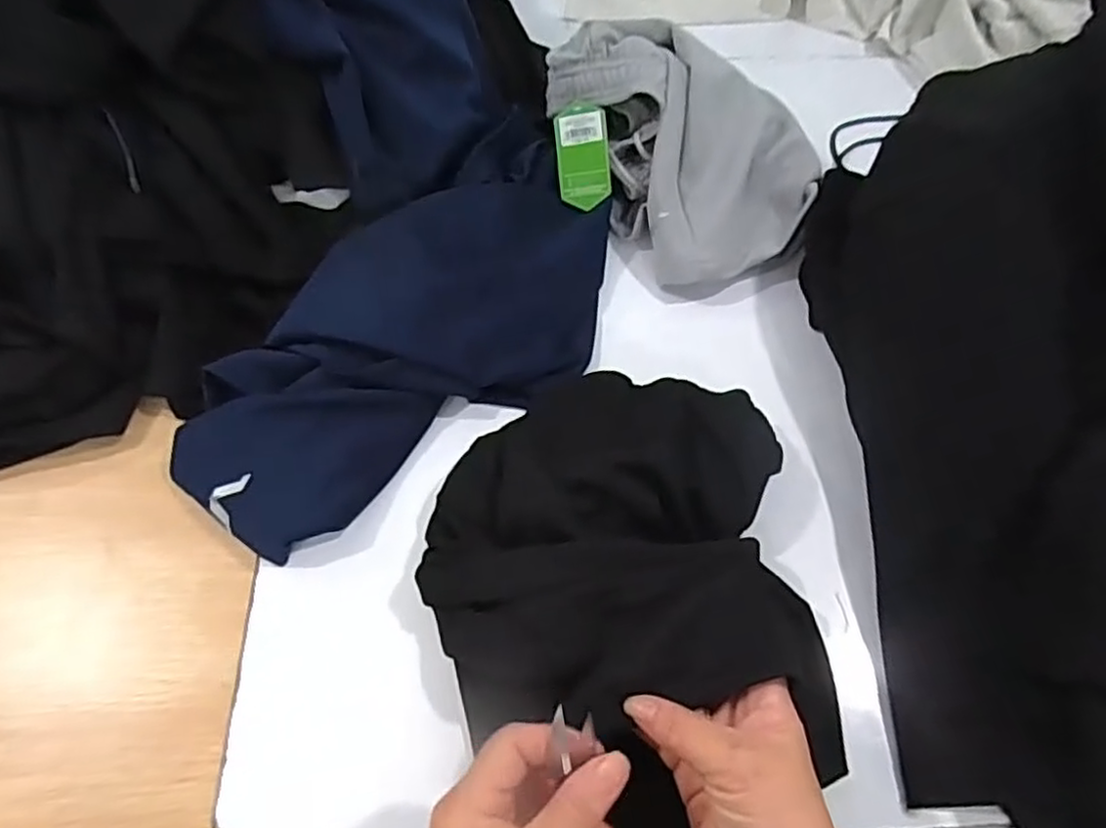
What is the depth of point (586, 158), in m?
0.652
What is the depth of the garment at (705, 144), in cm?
66.5
